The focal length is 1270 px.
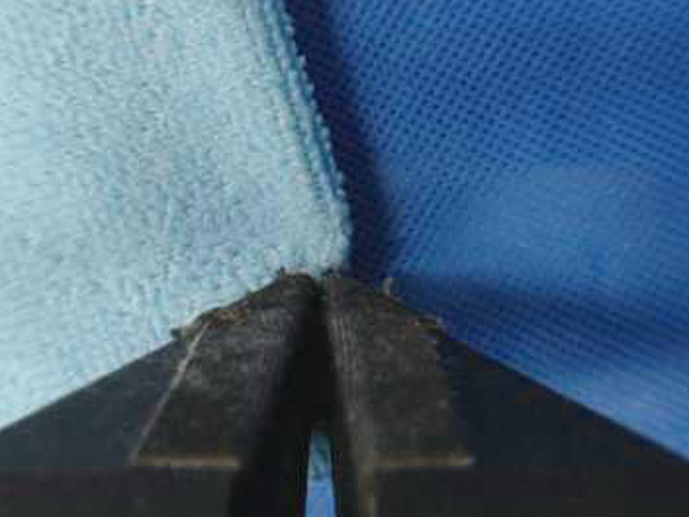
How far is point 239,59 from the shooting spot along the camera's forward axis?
17.0cm

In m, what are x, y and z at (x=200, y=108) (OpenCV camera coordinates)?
(-0.019, -0.020, 0.171)

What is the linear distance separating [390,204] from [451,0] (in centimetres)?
2.8

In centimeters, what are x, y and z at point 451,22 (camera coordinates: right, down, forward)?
(1.3, -3.0, 16.1)

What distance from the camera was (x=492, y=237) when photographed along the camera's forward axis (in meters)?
0.164

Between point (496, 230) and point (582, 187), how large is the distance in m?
0.012

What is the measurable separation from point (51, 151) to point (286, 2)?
38mm

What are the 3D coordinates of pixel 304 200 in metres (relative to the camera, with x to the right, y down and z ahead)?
(-0.005, -0.008, 0.171)

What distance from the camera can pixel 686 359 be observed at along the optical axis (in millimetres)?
165

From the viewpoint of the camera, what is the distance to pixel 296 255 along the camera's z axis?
0.171 m

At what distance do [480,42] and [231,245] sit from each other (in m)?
0.042

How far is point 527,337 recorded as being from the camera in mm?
167

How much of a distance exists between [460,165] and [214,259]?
3.5 cm

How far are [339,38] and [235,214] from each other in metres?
0.027

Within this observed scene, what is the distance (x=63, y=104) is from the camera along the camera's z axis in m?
0.170

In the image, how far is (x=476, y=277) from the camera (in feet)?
0.544

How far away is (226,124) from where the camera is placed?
6.72 inches

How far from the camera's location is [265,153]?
17.1 cm
